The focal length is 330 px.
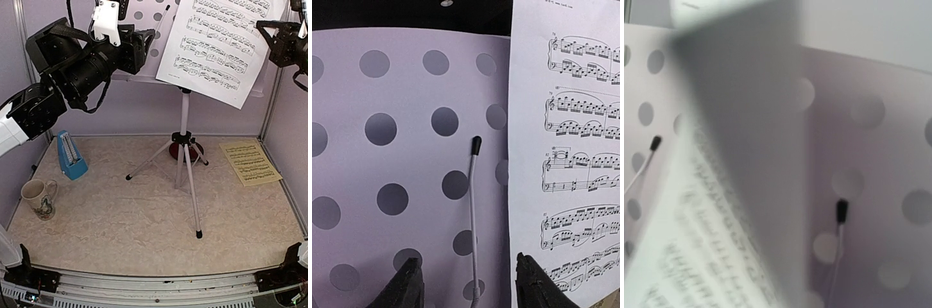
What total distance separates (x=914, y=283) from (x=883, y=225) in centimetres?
3.9

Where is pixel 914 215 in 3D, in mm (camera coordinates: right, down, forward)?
(75, 33, 170)

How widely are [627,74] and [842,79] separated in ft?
0.619

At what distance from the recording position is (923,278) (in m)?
0.170

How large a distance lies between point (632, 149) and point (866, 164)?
7.80 inches

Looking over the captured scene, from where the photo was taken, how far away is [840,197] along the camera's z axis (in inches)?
7.63

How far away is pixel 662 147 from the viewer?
0.253 meters

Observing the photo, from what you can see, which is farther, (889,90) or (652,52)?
(652,52)

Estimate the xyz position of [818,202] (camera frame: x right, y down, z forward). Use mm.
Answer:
(25, 30, 202)

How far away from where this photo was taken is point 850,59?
0.614ft

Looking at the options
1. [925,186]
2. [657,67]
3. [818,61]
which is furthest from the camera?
[657,67]

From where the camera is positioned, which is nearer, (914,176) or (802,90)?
(914,176)

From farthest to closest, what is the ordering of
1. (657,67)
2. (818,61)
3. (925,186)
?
(657,67) → (818,61) → (925,186)

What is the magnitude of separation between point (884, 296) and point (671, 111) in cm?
19.9

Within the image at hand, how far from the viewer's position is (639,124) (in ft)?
0.865

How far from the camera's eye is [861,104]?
0.602 feet

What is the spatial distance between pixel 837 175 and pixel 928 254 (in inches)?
2.74

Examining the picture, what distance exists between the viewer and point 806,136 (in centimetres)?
20.5

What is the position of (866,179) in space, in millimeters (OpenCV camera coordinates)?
(51, 15, 184)

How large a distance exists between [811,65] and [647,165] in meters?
0.159

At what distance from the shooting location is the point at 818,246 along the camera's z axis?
0.669 ft

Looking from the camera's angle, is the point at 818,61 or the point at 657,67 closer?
the point at 818,61

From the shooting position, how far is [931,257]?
0.552ft
